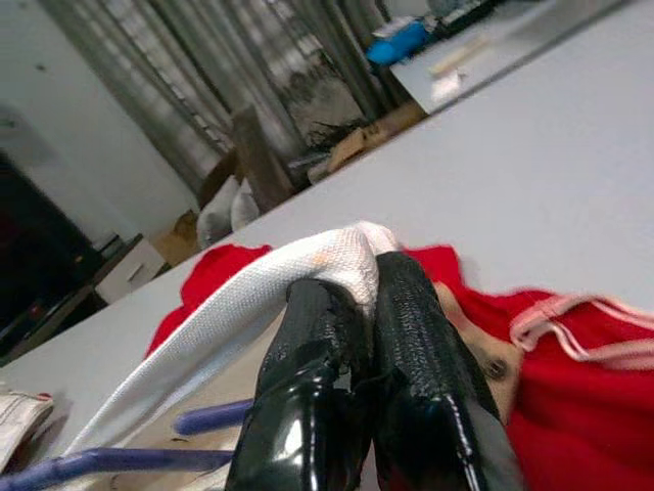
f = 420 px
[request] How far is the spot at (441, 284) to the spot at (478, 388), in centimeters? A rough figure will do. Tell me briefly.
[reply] I get 24 centimetres.
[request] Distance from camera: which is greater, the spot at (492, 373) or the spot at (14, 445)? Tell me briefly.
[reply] The spot at (14, 445) is farther.
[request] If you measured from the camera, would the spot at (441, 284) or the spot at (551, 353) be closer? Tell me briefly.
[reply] The spot at (551, 353), it seems.
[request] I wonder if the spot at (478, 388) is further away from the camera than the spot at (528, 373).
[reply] no
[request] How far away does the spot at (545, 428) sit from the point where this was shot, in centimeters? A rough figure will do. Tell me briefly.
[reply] Around 18 centimetres.
